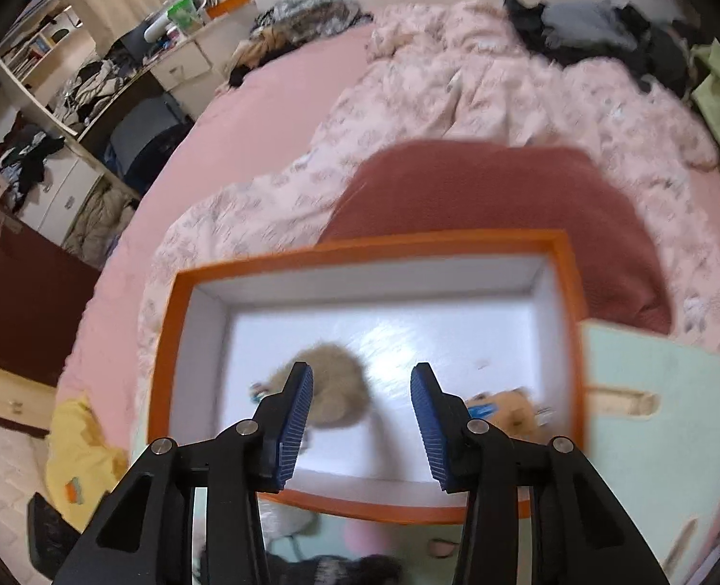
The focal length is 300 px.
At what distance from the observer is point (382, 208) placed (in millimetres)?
214

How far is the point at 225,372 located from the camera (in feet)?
0.693

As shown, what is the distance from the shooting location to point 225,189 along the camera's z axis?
1.148 ft

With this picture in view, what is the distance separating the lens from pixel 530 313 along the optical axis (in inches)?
6.53

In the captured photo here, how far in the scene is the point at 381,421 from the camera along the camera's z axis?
6.67 inches

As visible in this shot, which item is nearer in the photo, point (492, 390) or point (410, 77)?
point (492, 390)

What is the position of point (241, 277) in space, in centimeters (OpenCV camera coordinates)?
(-7.7, -1.0, 18.1)

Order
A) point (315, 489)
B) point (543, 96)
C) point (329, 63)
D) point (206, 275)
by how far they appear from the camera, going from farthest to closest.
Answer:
point (329, 63) > point (543, 96) > point (206, 275) > point (315, 489)

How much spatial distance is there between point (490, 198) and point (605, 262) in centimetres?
9.5

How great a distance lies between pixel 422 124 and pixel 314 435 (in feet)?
1.372

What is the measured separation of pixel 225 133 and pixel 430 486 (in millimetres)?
884

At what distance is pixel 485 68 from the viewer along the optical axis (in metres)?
0.327

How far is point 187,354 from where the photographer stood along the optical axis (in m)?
0.178

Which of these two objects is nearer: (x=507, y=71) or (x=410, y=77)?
(x=507, y=71)

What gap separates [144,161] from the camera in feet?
3.819

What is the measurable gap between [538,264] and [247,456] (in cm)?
15.9

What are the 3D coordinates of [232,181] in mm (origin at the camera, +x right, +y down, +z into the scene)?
(-275, -241, 563)

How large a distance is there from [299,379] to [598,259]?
0.197 m

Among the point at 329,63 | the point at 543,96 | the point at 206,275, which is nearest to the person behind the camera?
the point at 206,275

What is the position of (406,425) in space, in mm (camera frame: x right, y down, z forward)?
(28, 81, 164)

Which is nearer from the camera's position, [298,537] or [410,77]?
[298,537]

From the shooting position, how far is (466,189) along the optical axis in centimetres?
19.1

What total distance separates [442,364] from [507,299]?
0.060 meters
